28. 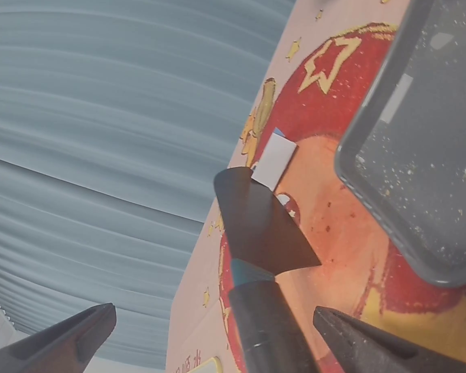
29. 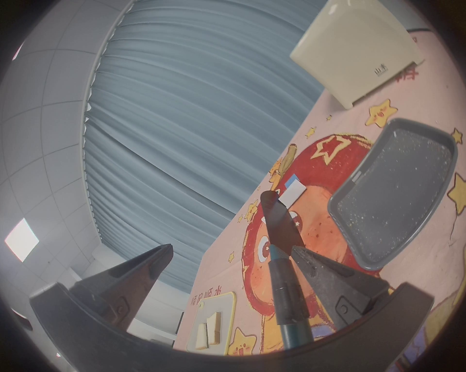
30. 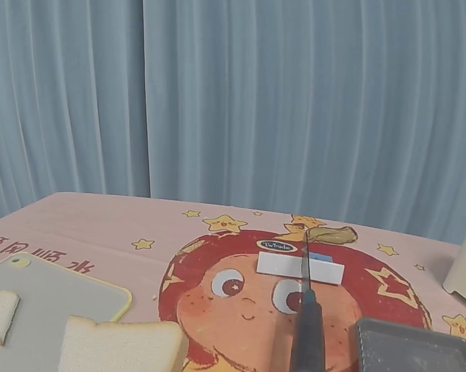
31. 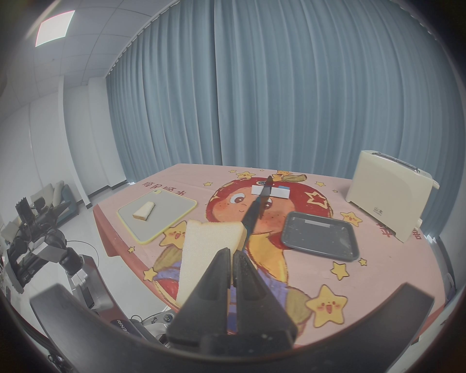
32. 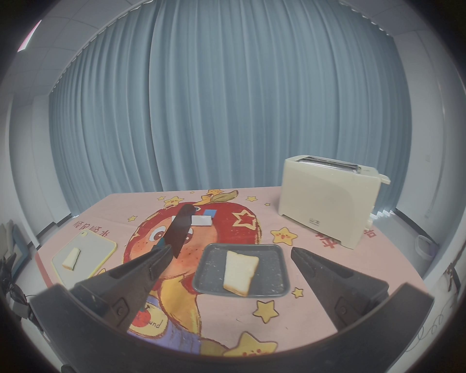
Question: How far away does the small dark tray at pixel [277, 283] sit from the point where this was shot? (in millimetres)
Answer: 167

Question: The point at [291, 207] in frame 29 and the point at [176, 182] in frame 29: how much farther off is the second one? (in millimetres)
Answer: 862

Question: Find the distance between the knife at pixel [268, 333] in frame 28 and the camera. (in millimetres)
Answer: 78

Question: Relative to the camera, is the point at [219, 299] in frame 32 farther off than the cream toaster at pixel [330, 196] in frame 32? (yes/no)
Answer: no

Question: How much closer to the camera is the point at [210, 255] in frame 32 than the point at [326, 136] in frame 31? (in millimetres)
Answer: 551

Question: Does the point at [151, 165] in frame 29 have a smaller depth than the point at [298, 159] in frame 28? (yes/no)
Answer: no

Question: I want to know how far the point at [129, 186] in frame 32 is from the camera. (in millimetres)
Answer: 1148

